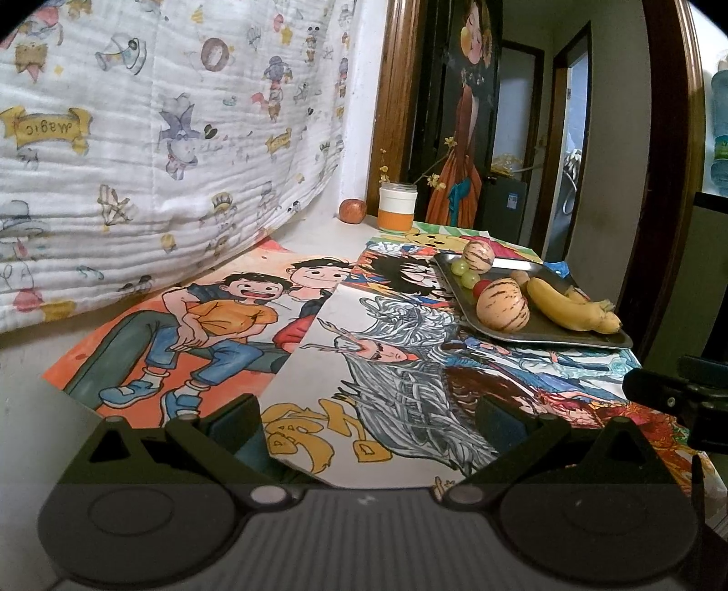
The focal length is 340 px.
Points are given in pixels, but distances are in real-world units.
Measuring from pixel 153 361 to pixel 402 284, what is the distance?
11.63 inches

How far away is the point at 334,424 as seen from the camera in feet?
0.536

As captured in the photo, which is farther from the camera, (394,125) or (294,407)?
(394,125)

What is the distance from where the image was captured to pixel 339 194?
806mm

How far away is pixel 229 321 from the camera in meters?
0.265

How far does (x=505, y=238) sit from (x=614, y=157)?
39.45 inches

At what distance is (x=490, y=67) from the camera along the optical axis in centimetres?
122.7

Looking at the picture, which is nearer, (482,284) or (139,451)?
(139,451)

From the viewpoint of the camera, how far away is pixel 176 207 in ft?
0.784

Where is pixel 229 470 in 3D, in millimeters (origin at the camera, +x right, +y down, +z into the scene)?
(-30, 34, 64)

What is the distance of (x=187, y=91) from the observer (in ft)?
0.671

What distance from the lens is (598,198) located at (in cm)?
131.2

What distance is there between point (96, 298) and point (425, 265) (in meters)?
0.432

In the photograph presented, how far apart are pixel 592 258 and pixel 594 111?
84.4 cm

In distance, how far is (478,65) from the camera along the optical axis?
1.113m

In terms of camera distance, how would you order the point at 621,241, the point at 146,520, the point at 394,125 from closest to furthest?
the point at 146,520
the point at 394,125
the point at 621,241

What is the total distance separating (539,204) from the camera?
231.8 centimetres

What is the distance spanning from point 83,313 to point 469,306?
0.356m

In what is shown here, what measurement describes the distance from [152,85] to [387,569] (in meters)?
0.294

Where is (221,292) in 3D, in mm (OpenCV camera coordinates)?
(-146, -22, 314)

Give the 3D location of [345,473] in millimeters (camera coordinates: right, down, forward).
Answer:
(-9, 68, 133)

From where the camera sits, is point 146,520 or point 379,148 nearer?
point 146,520

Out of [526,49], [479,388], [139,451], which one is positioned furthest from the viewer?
[526,49]
